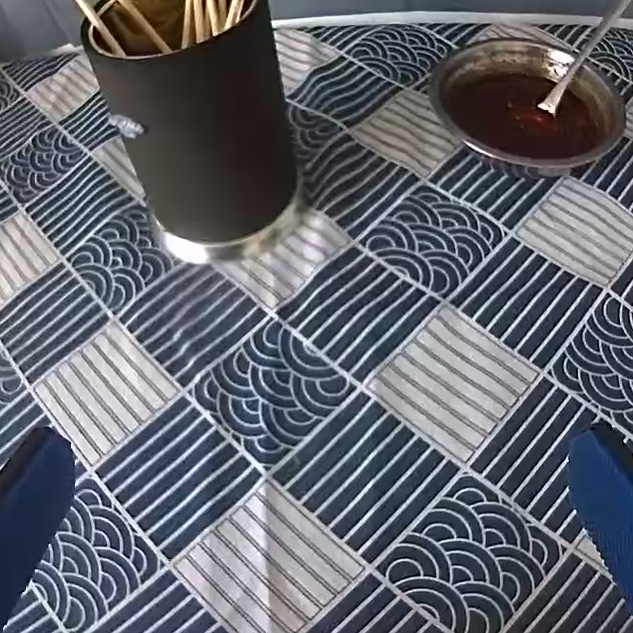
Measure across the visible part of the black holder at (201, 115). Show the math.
Physical size: about 9.8 cm
Opposite edges: (125, 145), (284, 101)
Apparent size = sqrt((284 - 125)^2 + (145 - 101)^2) = 165 px
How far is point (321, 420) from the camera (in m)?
0.344
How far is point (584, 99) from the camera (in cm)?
44.7
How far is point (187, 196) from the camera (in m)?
0.372
